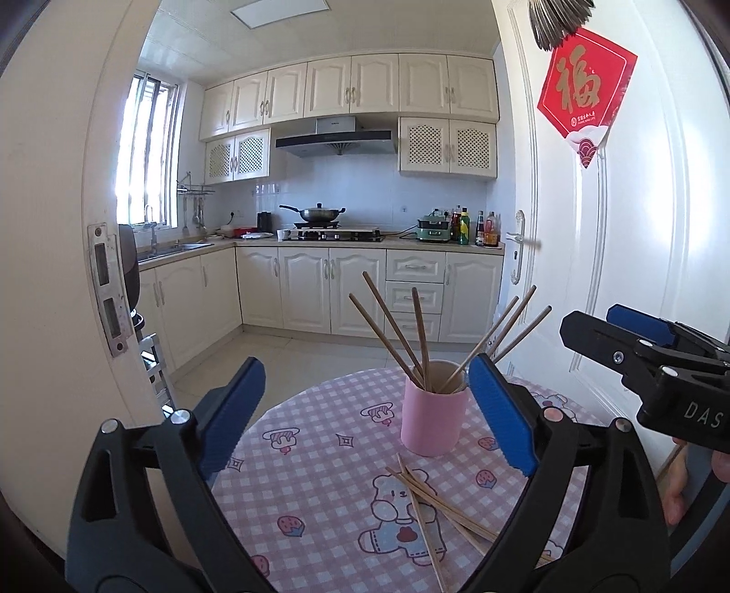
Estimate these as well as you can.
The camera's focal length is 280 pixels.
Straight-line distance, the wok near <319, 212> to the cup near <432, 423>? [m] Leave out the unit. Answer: 2.01
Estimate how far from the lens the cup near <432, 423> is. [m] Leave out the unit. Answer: 0.29
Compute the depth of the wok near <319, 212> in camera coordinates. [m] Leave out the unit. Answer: 2.12
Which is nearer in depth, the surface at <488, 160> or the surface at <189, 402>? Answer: surface at <189, 402>
